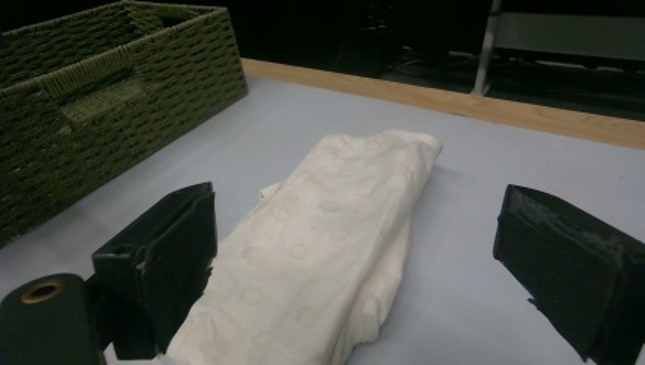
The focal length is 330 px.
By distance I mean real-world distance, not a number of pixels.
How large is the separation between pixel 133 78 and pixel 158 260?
2.094ft

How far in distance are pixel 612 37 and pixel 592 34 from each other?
2.50 inches

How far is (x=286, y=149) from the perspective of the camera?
374mm

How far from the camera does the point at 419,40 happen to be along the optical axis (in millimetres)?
1725

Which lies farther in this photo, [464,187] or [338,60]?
[338,60]

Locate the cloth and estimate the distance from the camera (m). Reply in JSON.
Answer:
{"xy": [327, 234], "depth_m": 0.247}

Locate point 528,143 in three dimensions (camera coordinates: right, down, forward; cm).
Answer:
(21.3, -3.9, 33.8)

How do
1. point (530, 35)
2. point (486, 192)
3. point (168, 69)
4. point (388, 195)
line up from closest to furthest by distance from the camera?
1. point (388, 195)
2. point (486, 192)
3. point (168, 69)
4. point (530, 35)

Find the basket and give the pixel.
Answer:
(114,92)

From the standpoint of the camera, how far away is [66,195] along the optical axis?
331 mm

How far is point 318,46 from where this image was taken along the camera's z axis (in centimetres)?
162.3

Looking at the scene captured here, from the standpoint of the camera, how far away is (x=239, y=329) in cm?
20.8

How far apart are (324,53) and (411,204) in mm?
1534

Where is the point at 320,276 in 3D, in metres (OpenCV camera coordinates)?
(-0.001, 0.062, 0.217)

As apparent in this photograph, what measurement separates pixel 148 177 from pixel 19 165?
10.6 centimetres

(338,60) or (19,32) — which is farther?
(338,60)

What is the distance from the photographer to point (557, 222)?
6.9cm

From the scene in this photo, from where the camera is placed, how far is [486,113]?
427 mm

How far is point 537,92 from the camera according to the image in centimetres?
163.8
